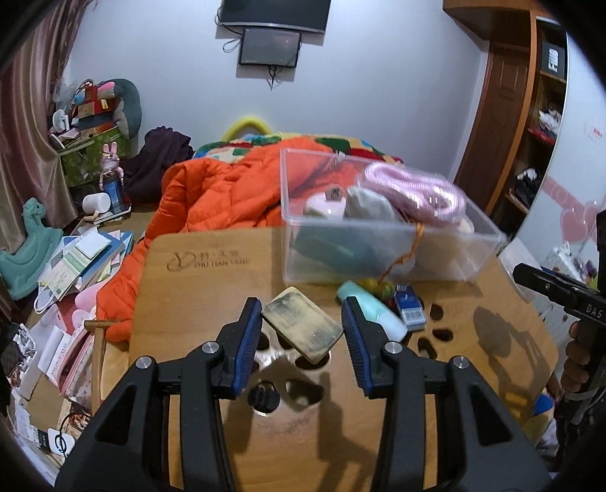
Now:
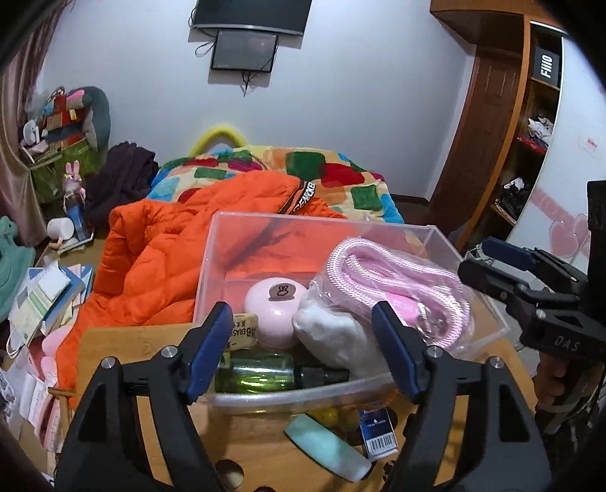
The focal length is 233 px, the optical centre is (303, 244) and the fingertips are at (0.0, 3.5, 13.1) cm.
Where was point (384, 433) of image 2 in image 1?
[415, 308]
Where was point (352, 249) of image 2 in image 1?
[380, 168]
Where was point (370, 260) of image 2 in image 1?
[393, 176]
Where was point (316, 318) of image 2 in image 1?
[361, 191]
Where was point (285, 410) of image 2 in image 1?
[335, 280]
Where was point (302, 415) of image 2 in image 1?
[349, 281]
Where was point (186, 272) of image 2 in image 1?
[250, 199]
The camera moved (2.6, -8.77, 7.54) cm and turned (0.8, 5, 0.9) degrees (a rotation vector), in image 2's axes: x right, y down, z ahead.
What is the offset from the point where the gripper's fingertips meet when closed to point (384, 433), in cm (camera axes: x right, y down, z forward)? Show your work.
In image 1: (415, 308)
Lens distortion: too large to triangulate
Depth ~ 12.9 cm
Right of the camera ~ 6.4 cm
Down from the camera ~ 14.9 cm
From the fingertips = (right, down, depth) - fingertips = (6.4, 14.9, 12.9) - (0.0, 3.5, 13.1) = (6.4, 11.4, -0.2) cm
Is that point where the fingertips would close? no
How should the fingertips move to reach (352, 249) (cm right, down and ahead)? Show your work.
In image 1: (380, 168)
Lens distortion: too large to triangulate
Depth ~ 17.7 cm
Right of the camera = (x - centre x) * depth / focal length = (352 - 303) * 17.7 / 233 = 3.7 cm
Down from the camera = (y - centre y) * depth / focal length = (249 - 244) * 17.7 / 233 = 0.4 cm
From the fingertips = (right, down, depth) - fingertips = (3.7, 0.4, 17.7) - (0.0, 3.5, 13.1) = (3.7, -3.1, 4.6) cm
Is that point where the fingertips would close? no
